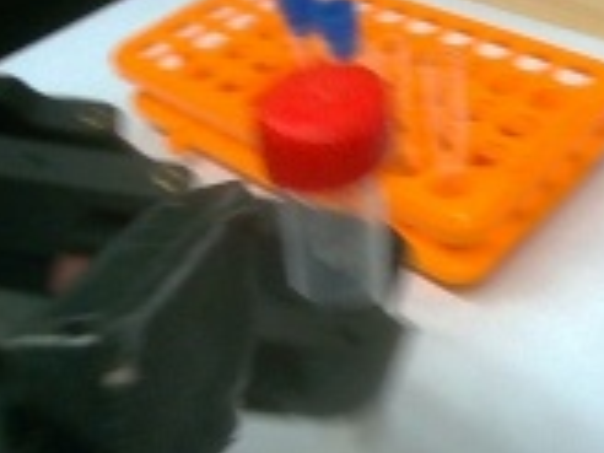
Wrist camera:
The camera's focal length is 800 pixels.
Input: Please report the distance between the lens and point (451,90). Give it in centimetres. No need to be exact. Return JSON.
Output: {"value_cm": 27}
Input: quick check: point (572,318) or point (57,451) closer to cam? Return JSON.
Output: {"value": "point (57,451)"}
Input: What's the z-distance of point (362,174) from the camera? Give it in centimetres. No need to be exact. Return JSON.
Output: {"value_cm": 12}
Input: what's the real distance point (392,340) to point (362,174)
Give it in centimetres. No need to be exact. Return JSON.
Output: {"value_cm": 3}
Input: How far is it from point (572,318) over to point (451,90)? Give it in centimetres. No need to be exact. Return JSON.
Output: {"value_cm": 11}
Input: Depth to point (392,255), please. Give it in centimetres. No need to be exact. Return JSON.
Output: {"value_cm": 14}
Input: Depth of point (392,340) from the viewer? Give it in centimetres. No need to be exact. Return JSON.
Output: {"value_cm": 14}
